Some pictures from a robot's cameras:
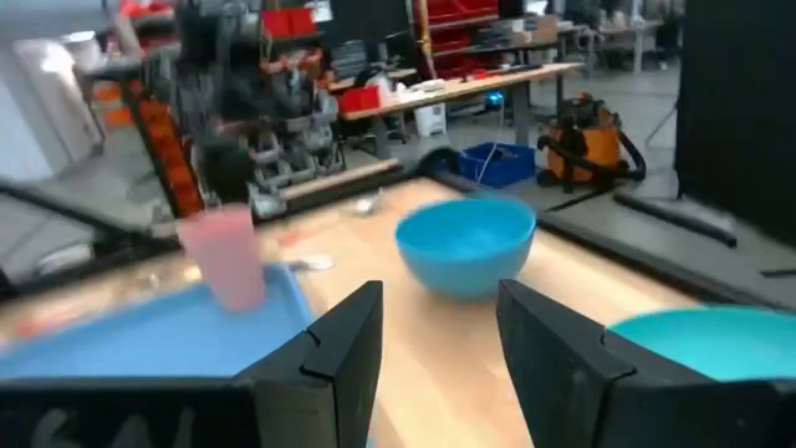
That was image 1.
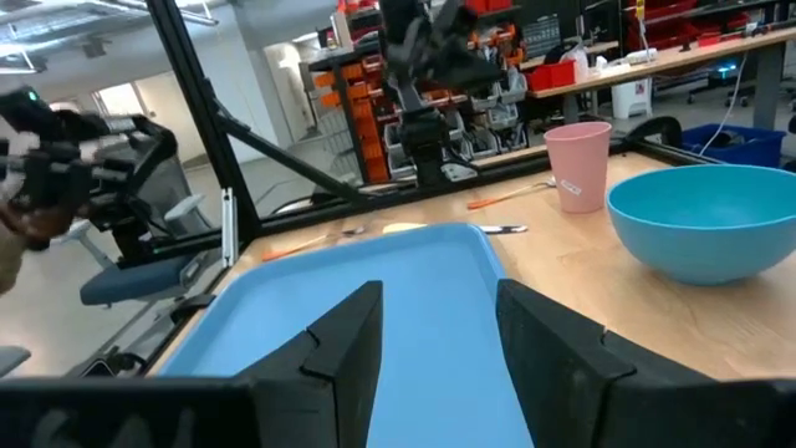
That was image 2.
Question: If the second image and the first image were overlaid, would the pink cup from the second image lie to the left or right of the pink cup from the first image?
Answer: right

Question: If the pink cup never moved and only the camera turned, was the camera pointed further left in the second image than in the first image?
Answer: yes

